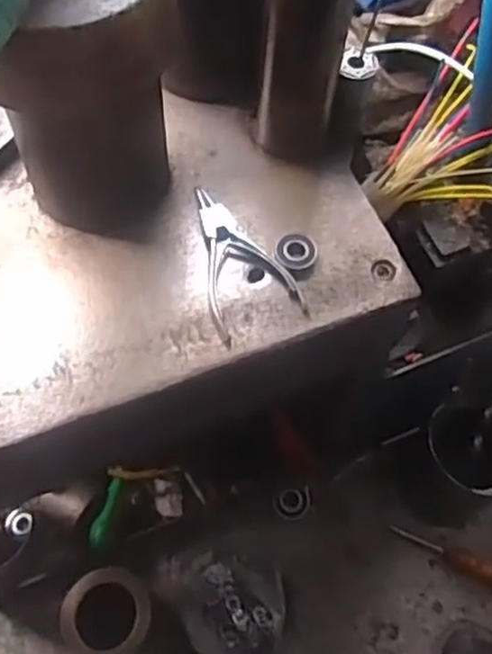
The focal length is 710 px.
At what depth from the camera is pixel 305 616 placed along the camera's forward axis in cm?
86.7

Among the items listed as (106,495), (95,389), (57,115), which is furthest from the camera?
(106,495)

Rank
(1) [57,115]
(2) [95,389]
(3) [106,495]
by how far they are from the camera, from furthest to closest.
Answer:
(3) [106,495]
(2) [95,389]
(1) [57,115]

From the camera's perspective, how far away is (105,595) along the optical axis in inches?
29.47

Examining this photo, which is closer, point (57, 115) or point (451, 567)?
point (57, 115)

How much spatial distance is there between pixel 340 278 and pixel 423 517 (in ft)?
1.59

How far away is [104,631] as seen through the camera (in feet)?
2.42

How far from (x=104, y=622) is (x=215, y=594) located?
0.518ft

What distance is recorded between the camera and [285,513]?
908 millimetres

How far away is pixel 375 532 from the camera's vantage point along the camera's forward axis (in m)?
0.91

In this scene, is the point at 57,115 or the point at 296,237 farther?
the point at 296,237

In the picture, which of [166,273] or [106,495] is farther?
[106,495]

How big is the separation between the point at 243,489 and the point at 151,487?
11.8 cm

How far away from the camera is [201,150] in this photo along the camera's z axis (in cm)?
61.7

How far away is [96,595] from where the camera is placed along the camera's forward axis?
749 millimetres

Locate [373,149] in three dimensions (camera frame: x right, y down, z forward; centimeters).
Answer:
(14.1, -19.7, 76.6)

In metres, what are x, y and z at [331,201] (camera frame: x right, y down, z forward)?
(0.073, -0.108, 0.600)

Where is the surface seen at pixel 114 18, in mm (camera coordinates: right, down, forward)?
(-73, -174, 388)

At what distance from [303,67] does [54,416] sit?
31.8cm

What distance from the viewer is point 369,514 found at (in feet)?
3.02

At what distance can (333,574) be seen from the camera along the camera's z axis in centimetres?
89.0

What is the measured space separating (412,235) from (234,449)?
36.1 centimetres

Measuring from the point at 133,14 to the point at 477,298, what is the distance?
49.8 centimetres
